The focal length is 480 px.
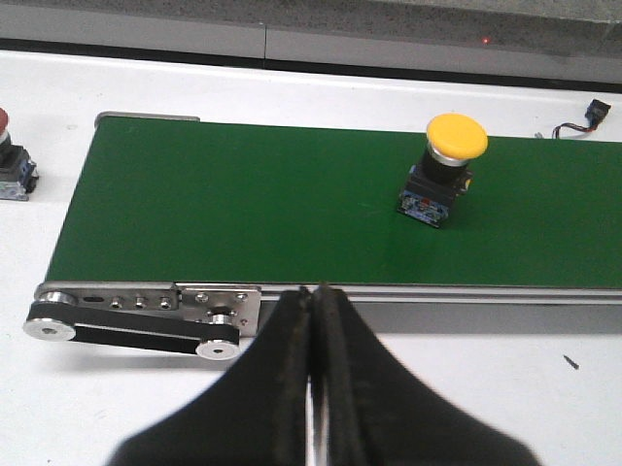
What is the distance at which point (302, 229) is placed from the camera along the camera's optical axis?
329 mm

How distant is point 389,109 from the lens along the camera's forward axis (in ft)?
1.747

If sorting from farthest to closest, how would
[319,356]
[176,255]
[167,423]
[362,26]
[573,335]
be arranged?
[362,26]
[573,335]
[176,255]
[319,356]
[167,423]

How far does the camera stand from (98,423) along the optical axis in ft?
0.987

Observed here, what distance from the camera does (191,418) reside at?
0.208 ft

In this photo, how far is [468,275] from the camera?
319mm

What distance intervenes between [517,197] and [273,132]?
19.8cm

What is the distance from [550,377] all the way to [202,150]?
31.1 cm

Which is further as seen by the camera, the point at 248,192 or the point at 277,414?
the point at 248,192

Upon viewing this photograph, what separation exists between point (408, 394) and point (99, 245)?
0.275 meters

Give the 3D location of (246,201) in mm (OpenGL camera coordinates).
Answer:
(-47, 7, -339)

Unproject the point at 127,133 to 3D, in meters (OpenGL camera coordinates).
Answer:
(-0.141, 0.060, -0.367)

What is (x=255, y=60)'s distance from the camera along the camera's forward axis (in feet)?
1.838

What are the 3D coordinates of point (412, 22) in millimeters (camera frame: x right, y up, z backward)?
(107, 201, -509)

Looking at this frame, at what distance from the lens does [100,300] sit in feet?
0.950

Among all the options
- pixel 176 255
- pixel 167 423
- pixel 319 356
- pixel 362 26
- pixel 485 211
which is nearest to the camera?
pixel 167 423

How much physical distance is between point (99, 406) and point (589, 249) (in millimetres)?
352

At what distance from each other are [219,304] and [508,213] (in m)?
0.221

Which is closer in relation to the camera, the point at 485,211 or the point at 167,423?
the point at 167,423

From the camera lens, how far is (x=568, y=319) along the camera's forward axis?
390mm

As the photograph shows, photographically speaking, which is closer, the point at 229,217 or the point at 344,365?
the point at 344,365

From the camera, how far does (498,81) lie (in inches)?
23.29

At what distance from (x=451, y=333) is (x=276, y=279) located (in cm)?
15.6
